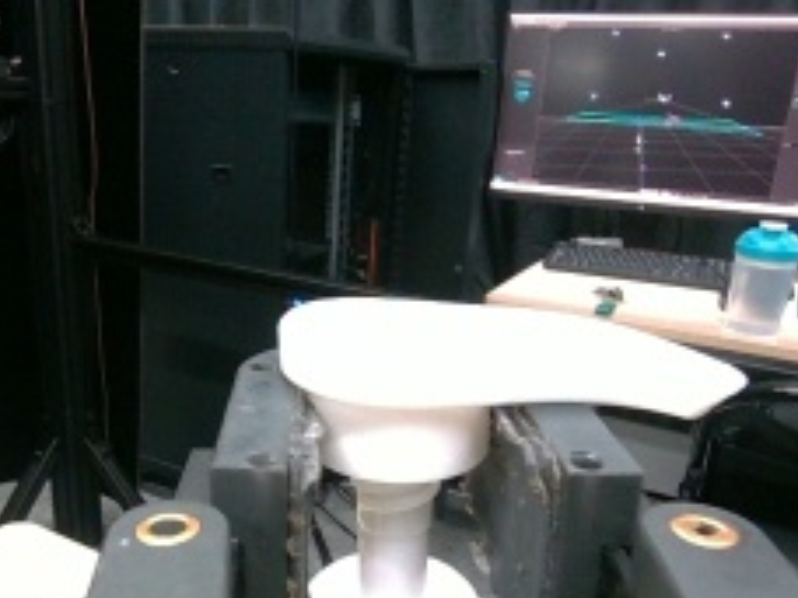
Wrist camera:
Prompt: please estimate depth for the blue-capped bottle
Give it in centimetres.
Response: 109.2cm

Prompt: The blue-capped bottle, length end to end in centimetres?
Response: 15.7cm

